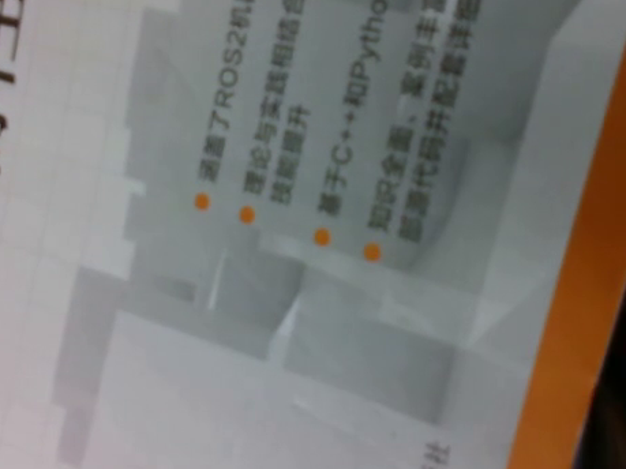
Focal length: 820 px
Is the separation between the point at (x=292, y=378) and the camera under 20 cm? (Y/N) Y
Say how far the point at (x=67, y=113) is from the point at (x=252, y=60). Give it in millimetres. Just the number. 34
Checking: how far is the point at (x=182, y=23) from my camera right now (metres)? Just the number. 0.127
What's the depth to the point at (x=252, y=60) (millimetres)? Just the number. 123
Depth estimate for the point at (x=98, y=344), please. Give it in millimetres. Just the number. 137
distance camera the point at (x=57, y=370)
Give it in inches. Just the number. 5.5
